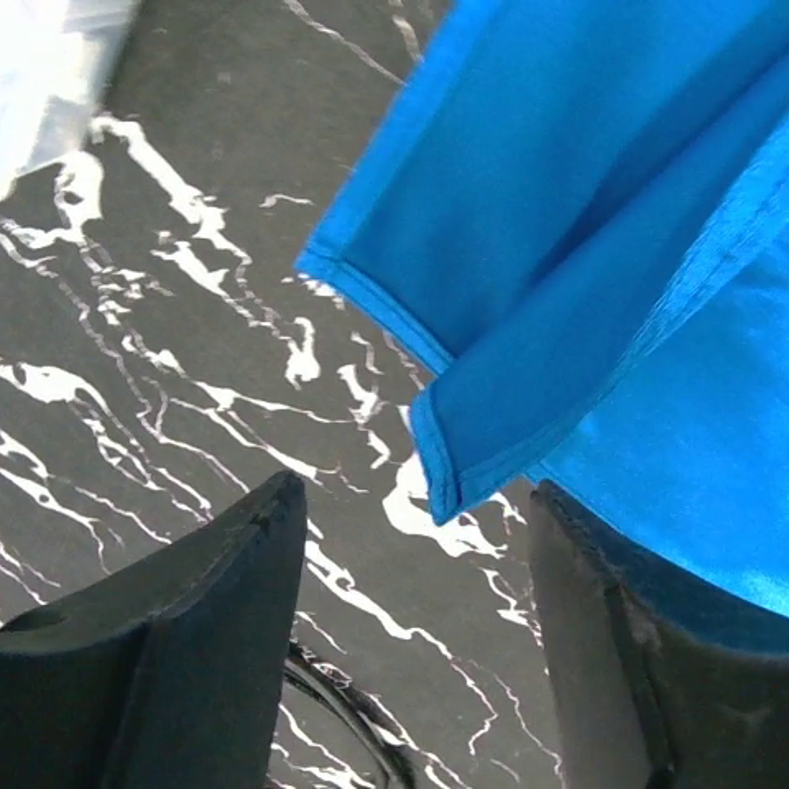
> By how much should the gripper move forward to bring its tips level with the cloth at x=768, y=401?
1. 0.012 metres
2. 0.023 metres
2
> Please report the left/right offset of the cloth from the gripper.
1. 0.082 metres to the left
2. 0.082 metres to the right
2
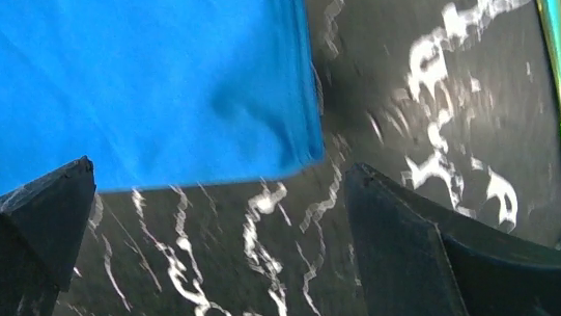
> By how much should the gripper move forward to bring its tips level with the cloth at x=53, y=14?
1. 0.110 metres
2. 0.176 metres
1
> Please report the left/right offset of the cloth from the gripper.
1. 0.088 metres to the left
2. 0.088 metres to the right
1
